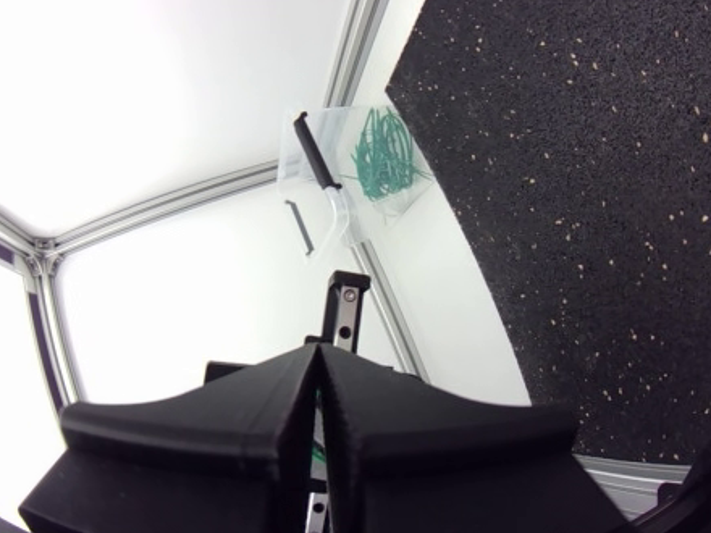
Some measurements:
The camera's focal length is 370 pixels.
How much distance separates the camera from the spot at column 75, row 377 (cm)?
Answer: around 62.4cm
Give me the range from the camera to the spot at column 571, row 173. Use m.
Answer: around 0.293m
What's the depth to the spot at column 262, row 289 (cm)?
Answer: around 79.3cm
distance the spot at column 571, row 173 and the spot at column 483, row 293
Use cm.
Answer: around 25.3cm
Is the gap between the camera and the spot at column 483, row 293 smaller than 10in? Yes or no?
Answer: no
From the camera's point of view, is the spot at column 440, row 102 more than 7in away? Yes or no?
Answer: yes
